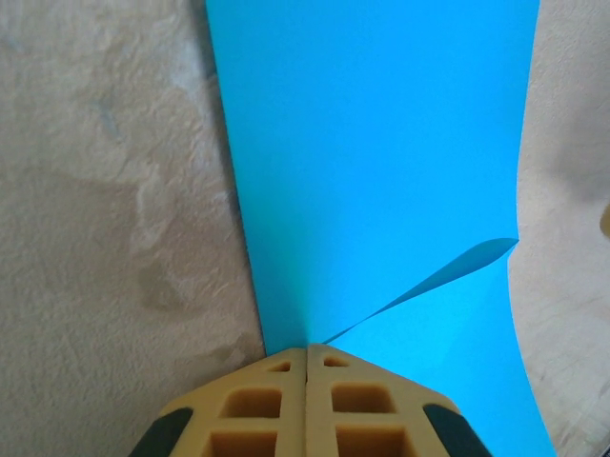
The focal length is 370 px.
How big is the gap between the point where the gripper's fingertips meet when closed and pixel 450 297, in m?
0.059

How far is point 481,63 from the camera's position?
0.098 m

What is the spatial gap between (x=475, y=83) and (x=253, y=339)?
0.287 ft

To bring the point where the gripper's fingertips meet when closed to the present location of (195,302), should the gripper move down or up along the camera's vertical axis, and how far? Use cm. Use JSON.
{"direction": "up", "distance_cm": 1.9}

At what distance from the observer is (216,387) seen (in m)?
0.071

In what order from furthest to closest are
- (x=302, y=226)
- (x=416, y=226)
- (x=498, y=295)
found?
1. (x=498, y=295)
2. (x=416, y=226)
3. (x=302, y=226)

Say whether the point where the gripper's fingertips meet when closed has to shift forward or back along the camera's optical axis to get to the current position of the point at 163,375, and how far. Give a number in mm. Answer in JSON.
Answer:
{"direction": "back", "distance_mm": 20}

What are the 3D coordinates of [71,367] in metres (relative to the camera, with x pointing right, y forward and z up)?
(-0.040, 0.063, -0.024)

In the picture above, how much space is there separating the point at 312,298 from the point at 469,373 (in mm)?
97

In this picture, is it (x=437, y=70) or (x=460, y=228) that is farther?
(x=460, y=228)

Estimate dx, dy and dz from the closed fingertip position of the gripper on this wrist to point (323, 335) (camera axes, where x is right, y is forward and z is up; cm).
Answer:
(0.5, 0.2, 0.6)

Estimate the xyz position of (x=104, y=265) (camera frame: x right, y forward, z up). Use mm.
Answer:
(-33, 61, -6)

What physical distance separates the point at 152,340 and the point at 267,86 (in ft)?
0.171

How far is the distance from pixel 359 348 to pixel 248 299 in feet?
0.141

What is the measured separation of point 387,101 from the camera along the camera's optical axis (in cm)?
8.5

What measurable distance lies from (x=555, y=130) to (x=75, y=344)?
0.501 feet

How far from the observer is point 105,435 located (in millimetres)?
71

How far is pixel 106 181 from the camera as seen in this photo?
5.8cm

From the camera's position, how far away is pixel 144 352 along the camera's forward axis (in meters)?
0.070

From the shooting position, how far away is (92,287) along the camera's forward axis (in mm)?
61

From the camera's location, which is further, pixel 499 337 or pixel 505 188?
pixel 499 337

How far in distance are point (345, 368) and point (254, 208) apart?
0.038 m

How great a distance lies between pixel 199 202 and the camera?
2.63 inches

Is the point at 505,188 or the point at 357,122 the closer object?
the point at 357,122

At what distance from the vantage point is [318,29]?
0.070m

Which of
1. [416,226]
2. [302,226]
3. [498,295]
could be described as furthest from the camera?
[498,295]

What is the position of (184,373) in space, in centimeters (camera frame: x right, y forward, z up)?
(-2.4, 7.6, -3.0)
